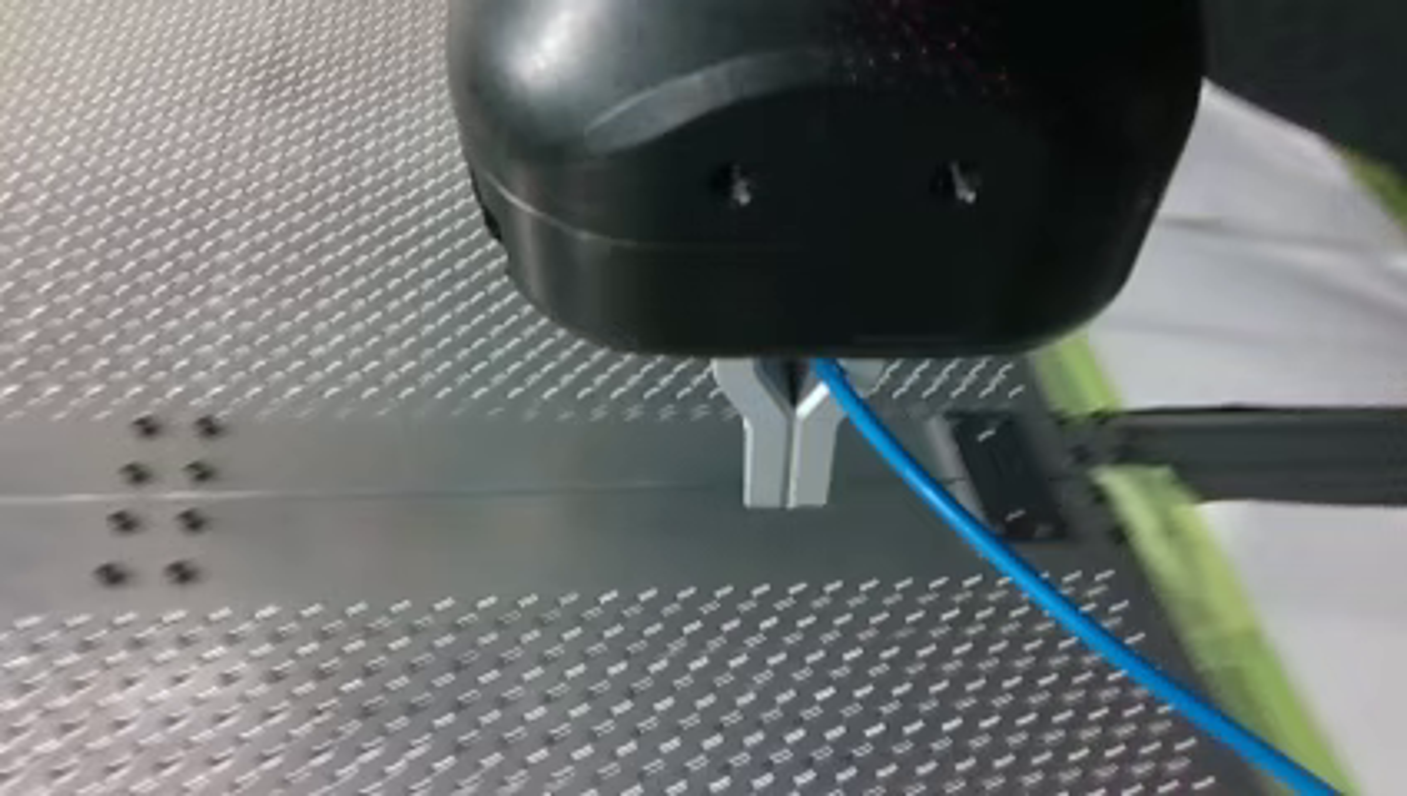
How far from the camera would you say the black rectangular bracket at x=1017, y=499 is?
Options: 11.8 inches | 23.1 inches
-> 23.1 inches
